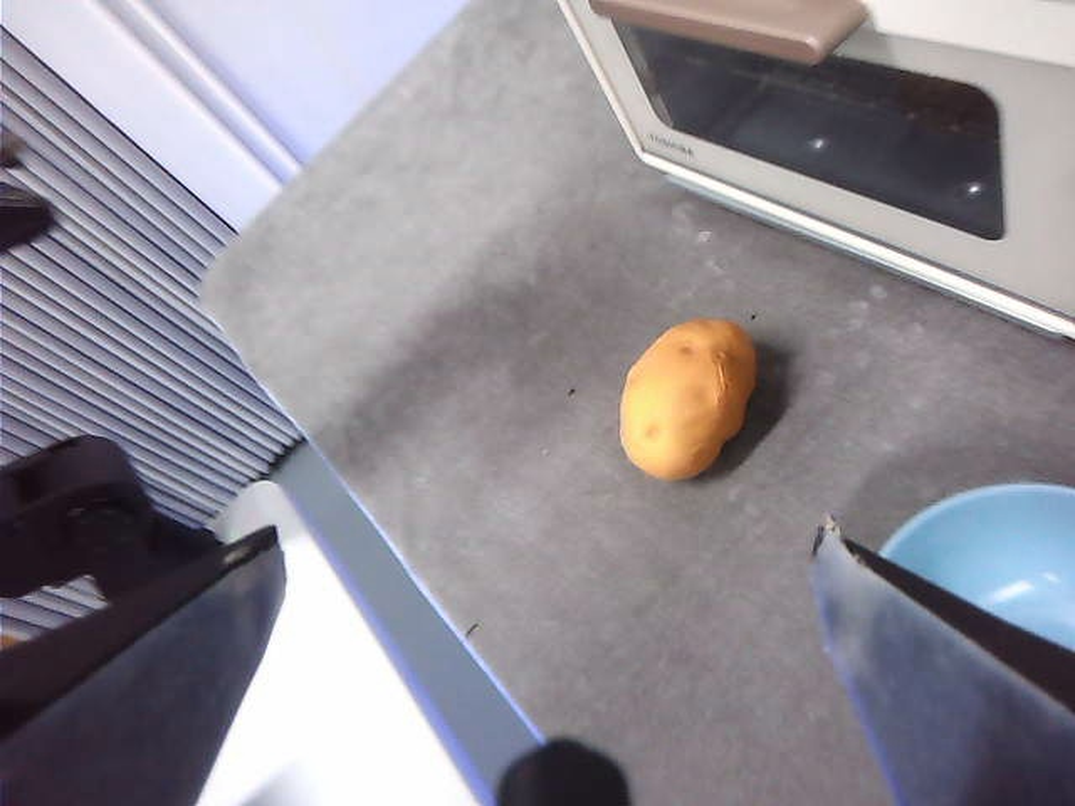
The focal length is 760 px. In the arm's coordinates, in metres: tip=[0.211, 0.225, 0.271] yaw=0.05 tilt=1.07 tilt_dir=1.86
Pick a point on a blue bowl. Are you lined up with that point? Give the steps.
Blue bowl: at (995, 546)
Spot straight below the gripper: (786, 797)
Gap right in the image ≈ 0.105 m
Gap up in the image ≈ 0.082 m
Image right, in the arm's axes = (cos(yaw), sin(yaw)) = (cos(0.05), sin(0.05)) = (0.999, 0.050)
Image up, in the arm's axes = (-sin(yaw), cos(yaw)) = (-0.050, 0.999)
Move = gap right × image right + gap up × image up = 0.105 × (0.999, 0.050) + 0.082 × (-0.050, 0.999) = (0.101, 0.087) m
New position = tip + move = (0.211, 0.225) + (0.101, 0.087) = (0.312, 0.312) m
Distance to move = √(0.101² + 0.087²) = 0.133 m
Lined up (within 0.02 m)? 0.133 ≥ 0.02, so no
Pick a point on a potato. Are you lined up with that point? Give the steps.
Potato: at (689, 387)
Spot straight below the gripper: (786, 797)
Gap right in the image ≈ -0.006 m
Gap up in the image ≈ 0.177 m
Image right, in the arm's axes = (cos(yaw), sin(yaw)) = (cos(0.05), sin(0.05)) = (0.999, 0.050)
Image up, in the arm's axes = (-sin(yaw), cos(yaw)) = (-0.050, 0.999)
Move = gap right × image right + gap up × image up = -0.006 × (0.999, 0.050) + 0.177 × (-0.050, 0.999) = (-0.015, 0.177) m
New position = tip + move = (0.211, 0.225) + (-0.015, 0.177) = (0.196, 0.402) m
Distance to move = √((-0.015)² + 0.177²) = 0.178 m
Lined up (within 0.02 m)? 0.178 ≥ 0.02, so no
